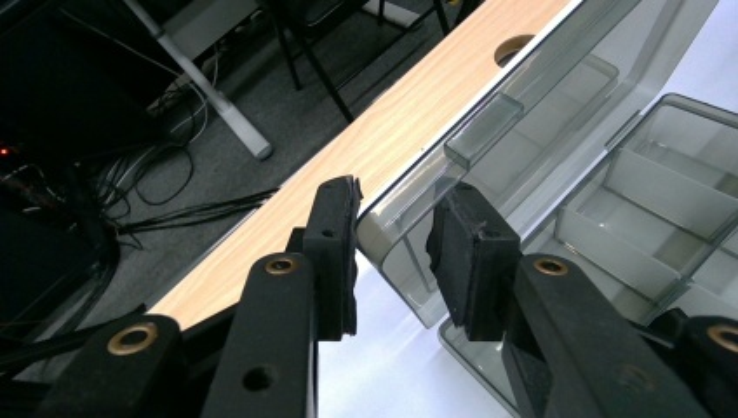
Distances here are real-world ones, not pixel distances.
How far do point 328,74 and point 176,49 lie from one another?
0.538 m

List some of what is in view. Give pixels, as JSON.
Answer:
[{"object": "raised lid", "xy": [523, 112]}]

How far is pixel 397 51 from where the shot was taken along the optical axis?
1.414 metres

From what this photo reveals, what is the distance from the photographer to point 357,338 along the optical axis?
25.3 centimetres

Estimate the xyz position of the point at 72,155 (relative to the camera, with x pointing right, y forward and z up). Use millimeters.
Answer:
(-1190, 1502, 214)

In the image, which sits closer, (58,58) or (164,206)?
(58,58)

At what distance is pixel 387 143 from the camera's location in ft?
1.177

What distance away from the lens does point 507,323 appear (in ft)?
0.270

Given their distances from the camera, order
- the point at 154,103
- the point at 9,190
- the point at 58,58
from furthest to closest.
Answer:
the point at 154,103
the point at 9,190
the point at 58,58

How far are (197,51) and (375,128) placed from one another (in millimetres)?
1281

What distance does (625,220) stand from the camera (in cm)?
23.2

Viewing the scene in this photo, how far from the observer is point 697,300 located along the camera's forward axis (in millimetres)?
174

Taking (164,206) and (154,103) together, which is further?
(154,103)

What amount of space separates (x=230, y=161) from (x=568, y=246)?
1365 millimetres

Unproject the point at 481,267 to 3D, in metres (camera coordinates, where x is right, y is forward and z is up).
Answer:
(0.024, 0.081, -0.013)

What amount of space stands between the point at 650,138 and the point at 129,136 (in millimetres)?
1593

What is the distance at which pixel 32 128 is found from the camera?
53.12 inches

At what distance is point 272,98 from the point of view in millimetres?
1531
